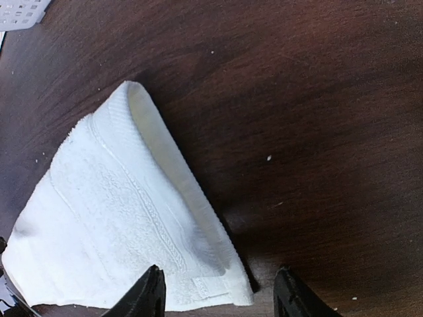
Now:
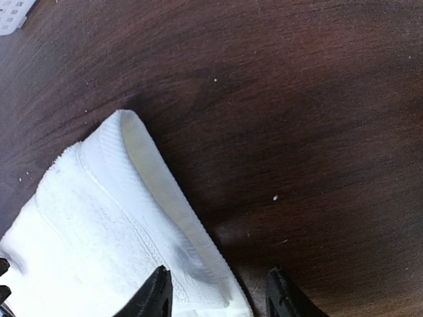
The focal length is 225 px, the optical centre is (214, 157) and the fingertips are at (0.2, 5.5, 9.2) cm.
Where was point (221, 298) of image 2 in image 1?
[217, 266]
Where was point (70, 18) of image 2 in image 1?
[86, 10]
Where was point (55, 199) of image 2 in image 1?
[68, 170]
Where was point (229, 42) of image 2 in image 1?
[224, 19]
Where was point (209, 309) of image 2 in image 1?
[206, 277]
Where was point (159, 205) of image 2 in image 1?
[160, 167]
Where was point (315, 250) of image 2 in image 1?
[312, 214]
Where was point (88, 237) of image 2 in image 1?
[96, 206]
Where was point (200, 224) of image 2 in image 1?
[198, 186]
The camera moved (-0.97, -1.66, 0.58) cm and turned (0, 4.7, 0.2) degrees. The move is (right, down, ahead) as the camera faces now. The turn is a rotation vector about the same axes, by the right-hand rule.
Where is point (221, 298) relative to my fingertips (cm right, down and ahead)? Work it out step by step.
Same point in image 1: (217, 266)
Lens distortion: too large to triangulate
Estimated depth ≈ 9.1 cm
Right of the camera ≈ 0.3 cm
Down from the camera ≈ 6.7 cm
Offset = (right, down, depth) − fingertips = (0.3, 6.7, 9.1) − (0.2, 5.5, 9.2) = (0.1, 1.2, -0.1) cm
Between the fingers? maybe
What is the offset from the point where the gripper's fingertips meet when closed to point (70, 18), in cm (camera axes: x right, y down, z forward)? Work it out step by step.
Same point in image 1: (86, 10)
Lens distortion: too large to triangulate
Estimated depth ≈ 11.6 cm
Right of the camera ≈ -10.4 cm
Down from the camera ≈ -9.9 cm
Offset = (right, down, depth) − fingertips = (-10.4, -9.9, 11.6) − (0.2, 5.5, 9.2) = (-10.6, -15.4, 2.4) cm
Between the fingers? no
